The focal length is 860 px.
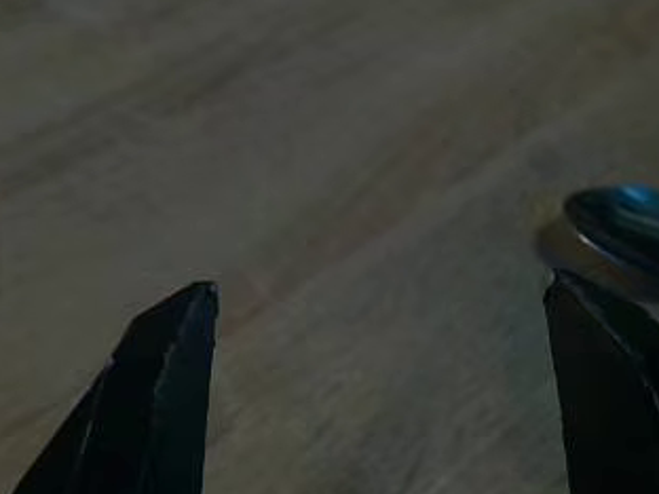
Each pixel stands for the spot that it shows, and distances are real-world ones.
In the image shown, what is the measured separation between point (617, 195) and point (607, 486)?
18.5cm

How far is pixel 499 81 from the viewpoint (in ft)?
1.045

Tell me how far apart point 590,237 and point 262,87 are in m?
0.132

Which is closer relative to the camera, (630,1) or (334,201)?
(334,201)

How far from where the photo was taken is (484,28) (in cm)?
33.9

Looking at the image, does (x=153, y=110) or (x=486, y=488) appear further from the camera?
(x=153, y=110)

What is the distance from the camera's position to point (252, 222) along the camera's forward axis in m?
0.273

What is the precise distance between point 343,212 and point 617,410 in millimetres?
193

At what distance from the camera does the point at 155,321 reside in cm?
9.6

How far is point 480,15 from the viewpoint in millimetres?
344

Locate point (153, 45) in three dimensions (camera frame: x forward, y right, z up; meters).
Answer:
(0.327, -0.068, 0.078)

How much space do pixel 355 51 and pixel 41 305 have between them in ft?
0.498

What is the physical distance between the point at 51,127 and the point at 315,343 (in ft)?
0.416

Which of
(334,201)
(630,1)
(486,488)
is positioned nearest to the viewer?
(486,488)

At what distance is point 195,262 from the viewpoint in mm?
262

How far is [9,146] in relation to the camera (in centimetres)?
29.2

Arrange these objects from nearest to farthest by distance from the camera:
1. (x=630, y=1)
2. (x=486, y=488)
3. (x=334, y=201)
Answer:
(x=486, y=488) < (x=334, y=201) < (x=630, y=1)

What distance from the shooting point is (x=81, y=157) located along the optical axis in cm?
28.9

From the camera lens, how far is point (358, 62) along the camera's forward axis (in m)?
0.324

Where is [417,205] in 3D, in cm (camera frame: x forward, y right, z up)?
(27.9, 2.8, 1.4)

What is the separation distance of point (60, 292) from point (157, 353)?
17.7 cm

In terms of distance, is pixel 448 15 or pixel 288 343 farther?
pixel 448 15

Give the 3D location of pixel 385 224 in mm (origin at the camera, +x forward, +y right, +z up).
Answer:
(274, 18, 7)
